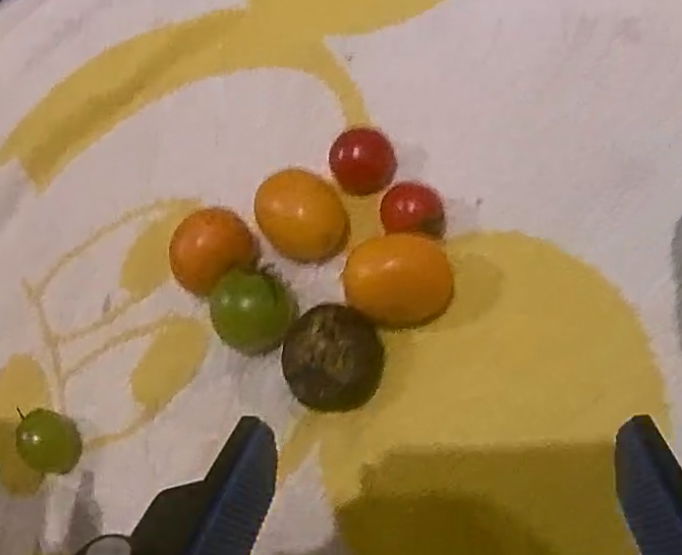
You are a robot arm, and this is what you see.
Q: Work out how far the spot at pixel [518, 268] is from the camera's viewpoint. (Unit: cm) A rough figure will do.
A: roughly 24 centimeters
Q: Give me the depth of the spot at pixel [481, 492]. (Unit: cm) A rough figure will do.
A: roughly 21 centimeters
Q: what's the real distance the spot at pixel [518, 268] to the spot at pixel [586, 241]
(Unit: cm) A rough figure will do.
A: roughly 3 centimeters
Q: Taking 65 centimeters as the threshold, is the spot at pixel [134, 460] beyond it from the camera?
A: no
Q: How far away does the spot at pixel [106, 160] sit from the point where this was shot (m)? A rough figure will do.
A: roughly 0.35 meters
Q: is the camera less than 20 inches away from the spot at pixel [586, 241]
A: yes
